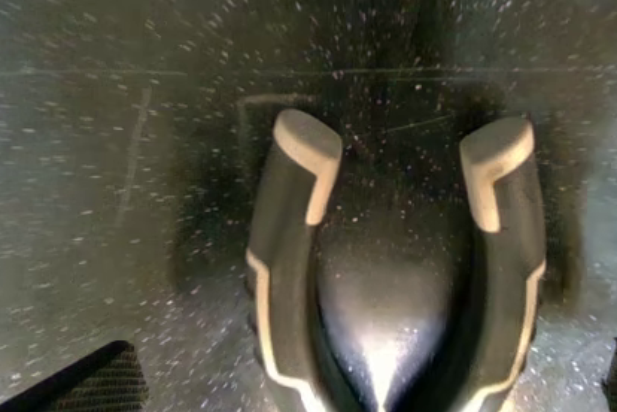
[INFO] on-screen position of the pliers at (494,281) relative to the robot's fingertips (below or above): above
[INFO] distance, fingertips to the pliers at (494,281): 3.2 cm
